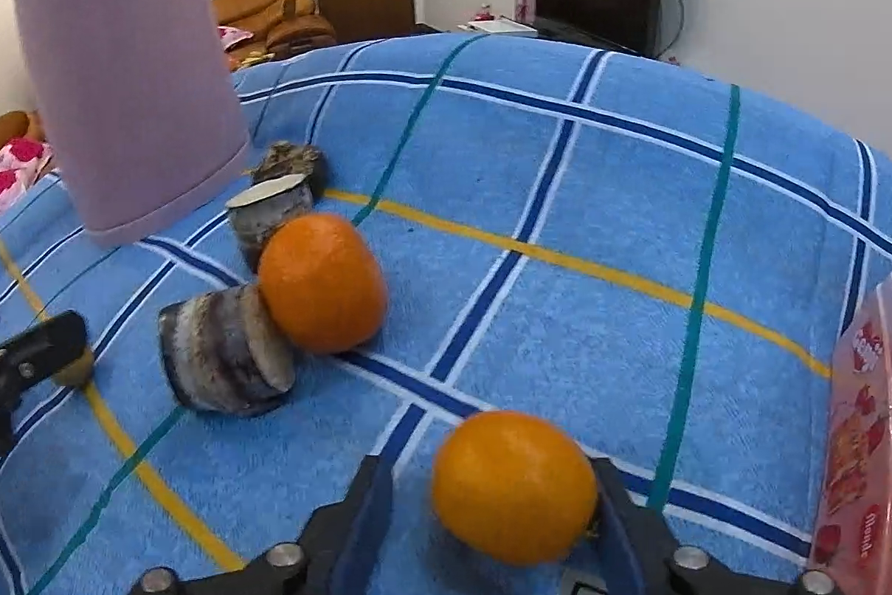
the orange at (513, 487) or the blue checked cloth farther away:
The blue checked cloth
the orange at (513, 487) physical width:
38mm
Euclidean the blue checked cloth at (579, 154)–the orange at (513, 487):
164mm
